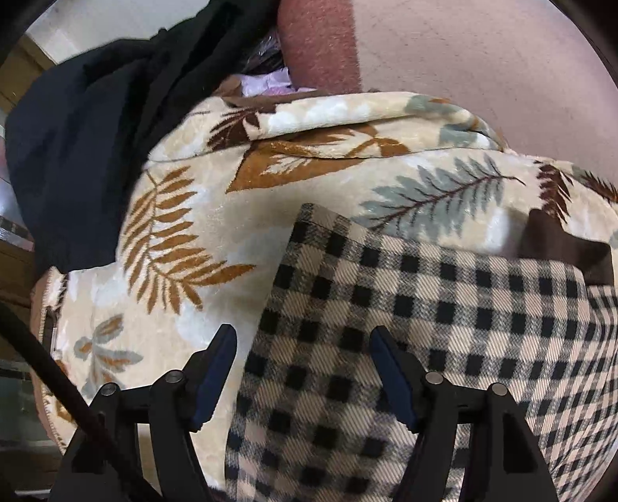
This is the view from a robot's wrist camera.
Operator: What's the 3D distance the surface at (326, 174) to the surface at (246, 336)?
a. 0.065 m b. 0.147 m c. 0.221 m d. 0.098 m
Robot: b. 0.147 m
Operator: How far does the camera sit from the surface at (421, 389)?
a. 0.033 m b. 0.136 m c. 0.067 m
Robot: c. 0.067 m
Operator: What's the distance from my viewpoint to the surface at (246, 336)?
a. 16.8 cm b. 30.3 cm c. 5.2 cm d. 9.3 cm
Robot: a. 16.8 cm
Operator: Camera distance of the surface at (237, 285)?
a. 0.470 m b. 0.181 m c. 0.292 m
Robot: b. 0.181 m
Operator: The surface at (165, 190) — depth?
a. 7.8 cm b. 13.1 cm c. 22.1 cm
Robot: c. 22.1 cm
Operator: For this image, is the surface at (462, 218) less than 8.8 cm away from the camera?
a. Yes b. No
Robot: b. No
